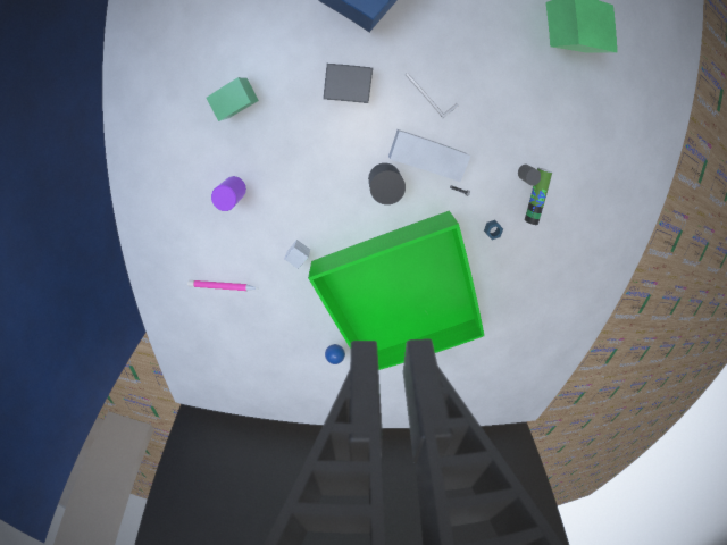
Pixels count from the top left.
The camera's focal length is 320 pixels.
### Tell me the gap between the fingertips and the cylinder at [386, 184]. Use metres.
0.216

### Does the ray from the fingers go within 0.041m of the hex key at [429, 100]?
No.

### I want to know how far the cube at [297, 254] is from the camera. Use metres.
0.348

